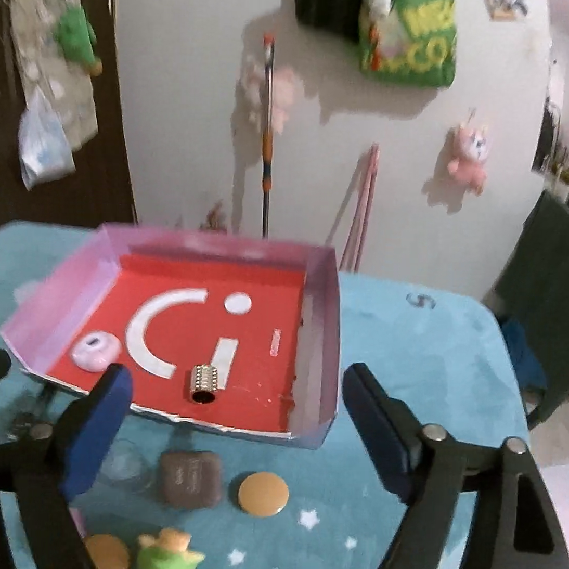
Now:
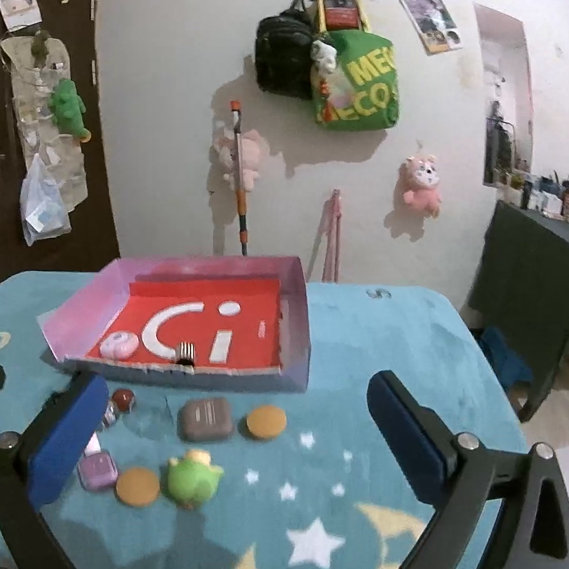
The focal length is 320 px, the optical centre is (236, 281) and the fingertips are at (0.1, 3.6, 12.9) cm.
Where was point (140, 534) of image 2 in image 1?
out of view
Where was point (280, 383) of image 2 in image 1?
[289, 441]
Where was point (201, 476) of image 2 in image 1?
[175, 566]
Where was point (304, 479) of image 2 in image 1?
[295, 567]
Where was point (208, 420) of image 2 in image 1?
[191, 485]
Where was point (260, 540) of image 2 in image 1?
out of view
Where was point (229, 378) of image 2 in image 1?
[223, 432]
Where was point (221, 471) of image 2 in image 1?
[200, 558]
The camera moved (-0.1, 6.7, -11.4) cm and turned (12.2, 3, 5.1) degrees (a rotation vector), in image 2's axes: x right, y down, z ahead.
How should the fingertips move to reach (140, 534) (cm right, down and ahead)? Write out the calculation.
Match in image 1: out of view, so can't triangulate
Depth by eye ~ 18.6 cm
Right of the camera ~ -7.6 cm
Down from the camera ~ 20.1 cm
From the fingertips = (right, down, depth) - fingertips = (-7.6, 20.1, 18.6) - (0.1, 3.6, 12.9) = (-7.7, 16.5, 5.7) cm
Between the fingers? no
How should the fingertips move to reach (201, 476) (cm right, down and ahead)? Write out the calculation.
Match in image 1: (175, 566)
Lens distortion: too large to triangulate
Depth by eye ~ 21.3 cm
Right of the camera ~ -2.7 cm
Down from the camera ~ 15.0 cm
From the fingertips = (right, down, depth) - fingertips = (-2.7, 15.0, 21.3) - (0.1, 3.6, 12.9) = (-2.8, 11.4, 8.4) cm
Between the fingers? no
